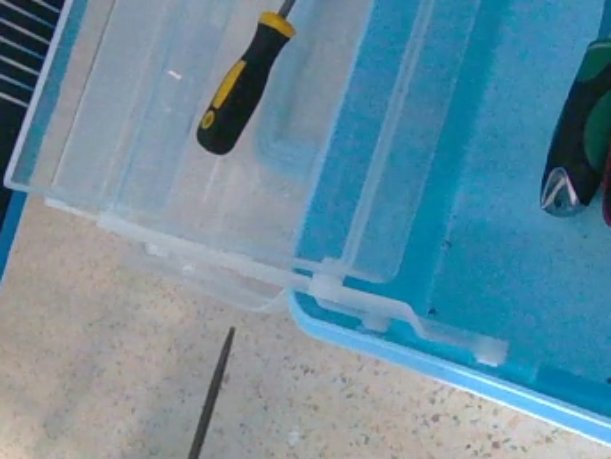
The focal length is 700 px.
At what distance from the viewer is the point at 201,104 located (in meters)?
0.302

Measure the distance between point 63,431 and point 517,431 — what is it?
36.3cm

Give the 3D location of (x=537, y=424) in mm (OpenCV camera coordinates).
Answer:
(82, 69, 240)

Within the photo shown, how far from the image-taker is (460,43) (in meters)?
0.221

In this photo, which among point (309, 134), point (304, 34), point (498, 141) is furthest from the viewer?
point (304, 34)

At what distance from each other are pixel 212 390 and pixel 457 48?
0.239 meters

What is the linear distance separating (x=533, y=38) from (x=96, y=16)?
196mm

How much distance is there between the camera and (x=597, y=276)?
9.38 inches

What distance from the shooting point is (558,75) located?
0.274 metres

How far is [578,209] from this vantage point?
23.9cm

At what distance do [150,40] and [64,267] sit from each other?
32.0 centimetres

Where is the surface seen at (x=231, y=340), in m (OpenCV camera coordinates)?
(-0.040, 0.061, 0.382)

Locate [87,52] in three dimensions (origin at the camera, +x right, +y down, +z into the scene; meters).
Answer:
(-0.099, -0.081, 0.325)

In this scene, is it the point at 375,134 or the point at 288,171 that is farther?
the point at 288,171

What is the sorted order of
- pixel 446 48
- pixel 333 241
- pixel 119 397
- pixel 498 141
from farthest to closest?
pixel 119 397, pixel 498 141, pixel 333 241, pixel 446 48

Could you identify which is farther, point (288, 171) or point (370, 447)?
point (288, 171)

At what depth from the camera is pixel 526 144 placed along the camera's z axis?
27.6 cm

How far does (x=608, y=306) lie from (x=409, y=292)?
7.9 centimetres

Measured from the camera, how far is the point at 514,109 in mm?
285

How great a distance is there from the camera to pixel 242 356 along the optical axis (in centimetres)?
37.1

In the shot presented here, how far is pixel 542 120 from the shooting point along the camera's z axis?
0.898 feet

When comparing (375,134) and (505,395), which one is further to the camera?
(375,134)

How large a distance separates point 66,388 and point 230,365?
195 mm
